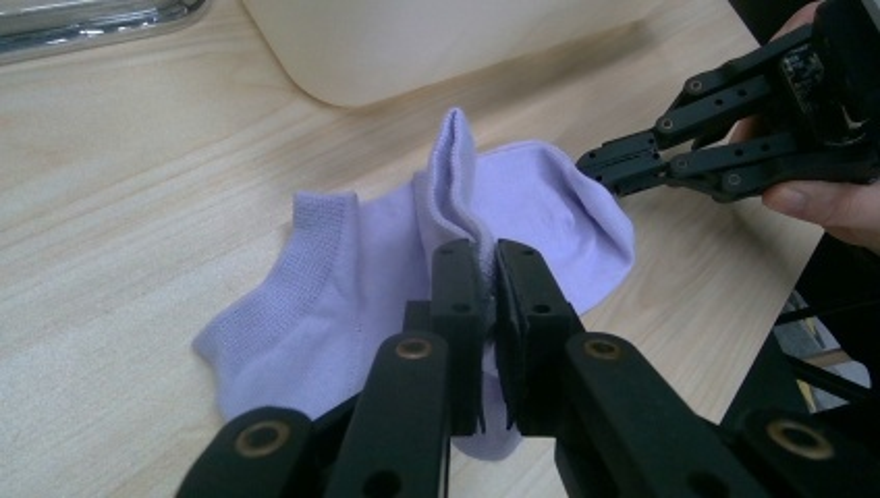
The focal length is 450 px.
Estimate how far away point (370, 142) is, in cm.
19.1
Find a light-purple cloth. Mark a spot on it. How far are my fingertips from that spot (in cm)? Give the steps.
Where the fingertips would meet: at (478, 279), depth ≈ 11.4 cm
Light-purple cloth: at (289, 347), depth ≈ 13.6 cm
Forward = object depth - fingertip depth = 13.6 - 11.4 = 2.2 cm
Right of the fingertips ≈ -5.5 cm
Down from the fingertips ≈ 2.2 cm
Straight-line distance = sqrt(forward^2 + right^2 + down^2) = sqrt(2.2^2 + (-5.5)^2 + 2.2^2) = 6.3 cm
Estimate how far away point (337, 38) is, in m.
0.15
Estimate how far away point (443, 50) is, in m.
0.18
